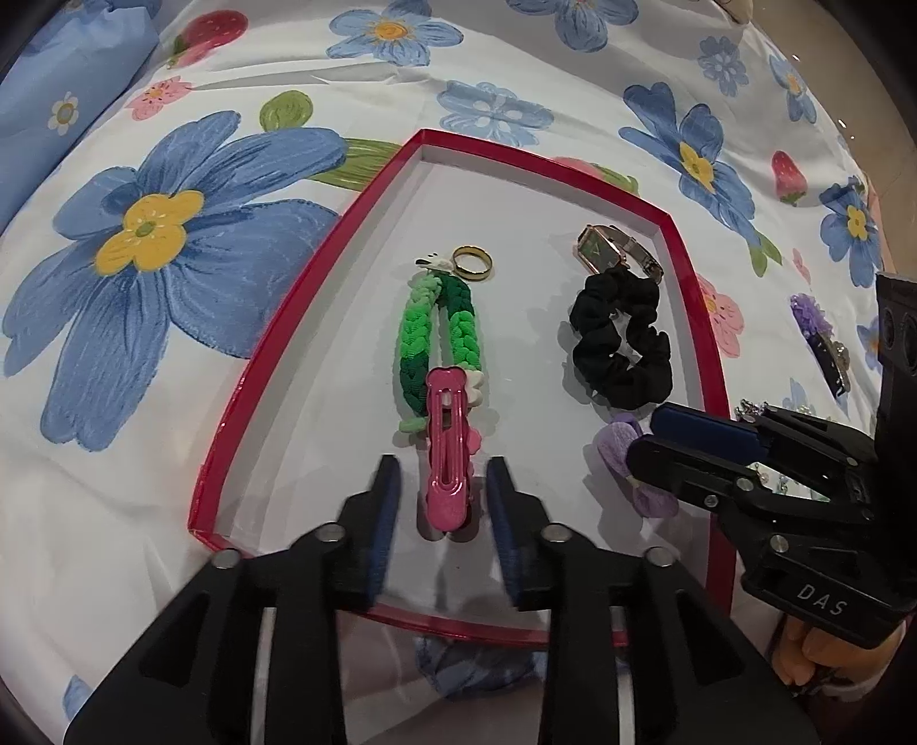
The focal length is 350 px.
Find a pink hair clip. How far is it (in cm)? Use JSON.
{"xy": [449, 453], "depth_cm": 12.2}
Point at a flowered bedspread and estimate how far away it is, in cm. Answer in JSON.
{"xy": [172, 241], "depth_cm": 15.1}
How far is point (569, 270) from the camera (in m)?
0.200
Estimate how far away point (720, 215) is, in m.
0.296
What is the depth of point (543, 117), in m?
0.271
